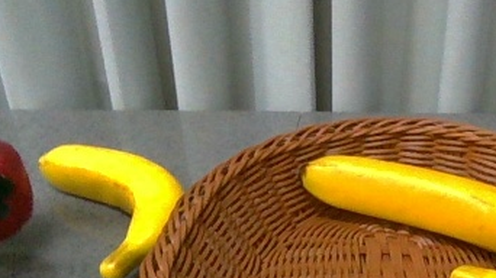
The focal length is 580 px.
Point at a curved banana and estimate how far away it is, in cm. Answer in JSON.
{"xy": [472, 210], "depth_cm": 36.1}
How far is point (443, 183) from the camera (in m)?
0.38
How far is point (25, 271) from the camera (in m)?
0.39
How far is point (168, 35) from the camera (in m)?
0.65
